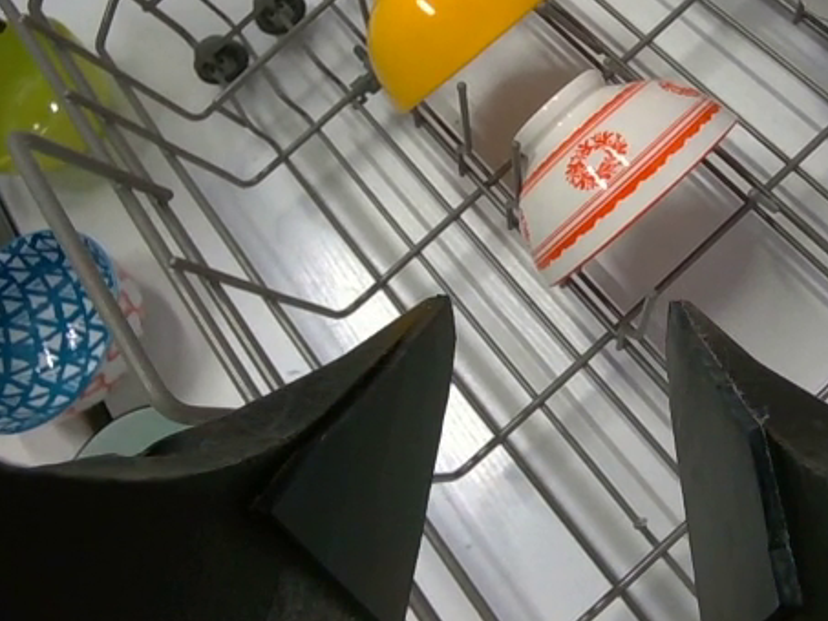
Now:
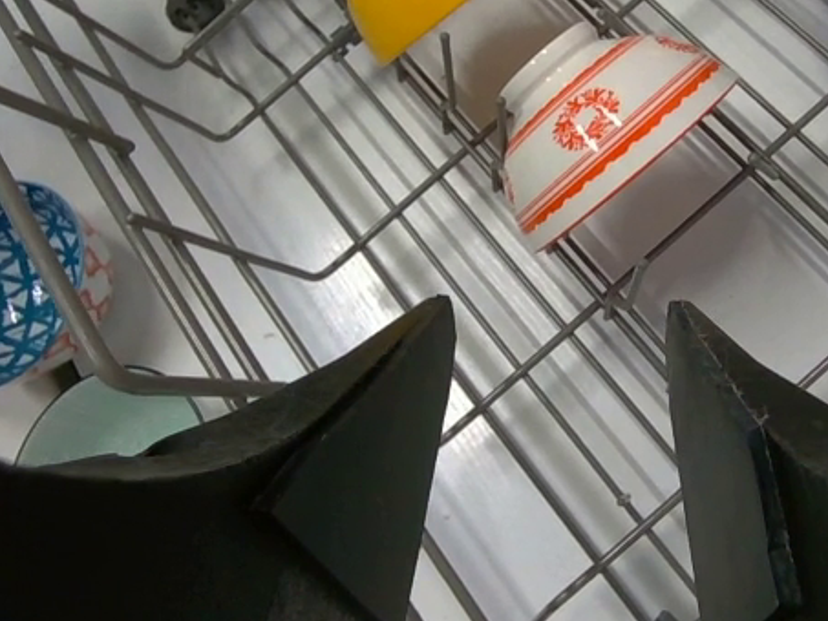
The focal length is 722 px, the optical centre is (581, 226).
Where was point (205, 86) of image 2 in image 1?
[232, 135]
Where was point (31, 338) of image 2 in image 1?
[65, 380]
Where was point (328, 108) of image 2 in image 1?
[348, 154]
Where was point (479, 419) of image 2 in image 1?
[499, 449]
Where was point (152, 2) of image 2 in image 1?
[181, 56]
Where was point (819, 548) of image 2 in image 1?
on the gripper
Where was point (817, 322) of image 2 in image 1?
[822, 348]
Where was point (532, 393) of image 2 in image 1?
[549, 422]
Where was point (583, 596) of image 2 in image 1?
[603, 619]
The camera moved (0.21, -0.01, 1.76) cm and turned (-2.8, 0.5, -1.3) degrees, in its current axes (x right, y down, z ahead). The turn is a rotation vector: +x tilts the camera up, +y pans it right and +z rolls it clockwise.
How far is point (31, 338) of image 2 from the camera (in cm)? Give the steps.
Match in image 1: (65, 380)
Lens distortion: small
Without the rotation = (65, 380) rotated by (2.8, -0.5, 1.3) degrees = (57, 333)
Shift in x = 57 − 31 = 26 px
Pixels from centre = 57 − 581 = -524 px
Depth = (focal length × move right − pixels from centre × move ahead) / shift = (722 × 0.21 − (-524) × 1.76) / 26 = (151.62 − (-922.24)) / 26 = 1073.86 / 26 = 41.3 cm
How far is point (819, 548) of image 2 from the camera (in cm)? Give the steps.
Match in image 1: it moves with the camera, so can't triangulate
Depth by eye ≈ 5.1 cm
